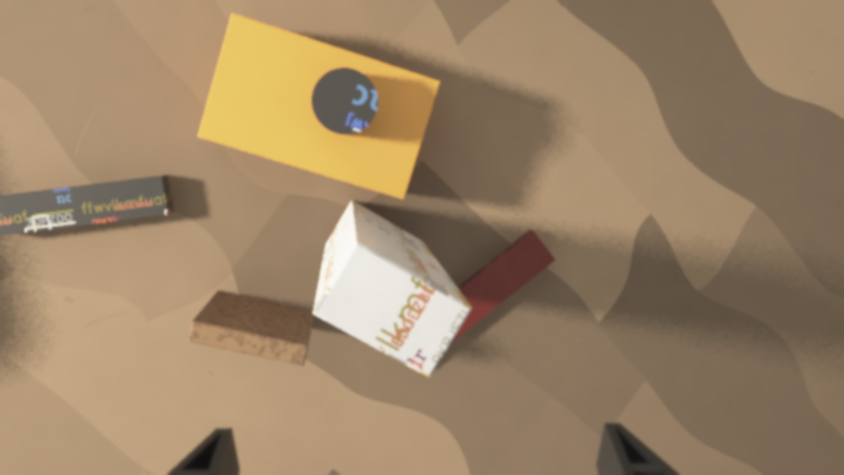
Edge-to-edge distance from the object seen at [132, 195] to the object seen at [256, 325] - 4 cm
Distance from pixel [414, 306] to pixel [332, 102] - 11 cm
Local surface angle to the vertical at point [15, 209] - 90°
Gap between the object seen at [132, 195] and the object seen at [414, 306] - 7 cm
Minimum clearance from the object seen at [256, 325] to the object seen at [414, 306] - 3 cm
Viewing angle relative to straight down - 10°
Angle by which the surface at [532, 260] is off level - 0°
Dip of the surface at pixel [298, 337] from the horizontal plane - 89°
